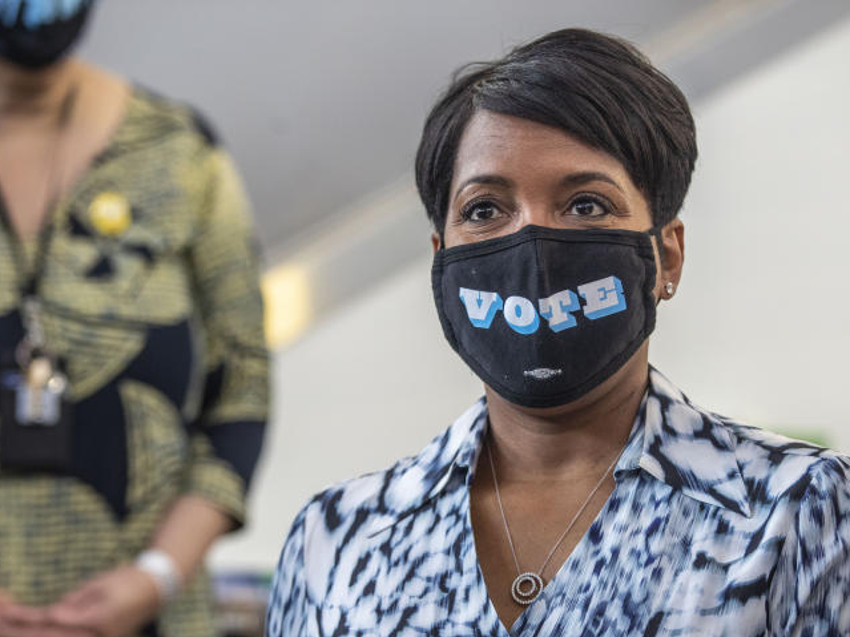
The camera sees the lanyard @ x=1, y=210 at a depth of 230 centimeters.
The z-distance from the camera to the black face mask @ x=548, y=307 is 177 centimeters.
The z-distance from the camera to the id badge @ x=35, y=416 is 223 centimeters.
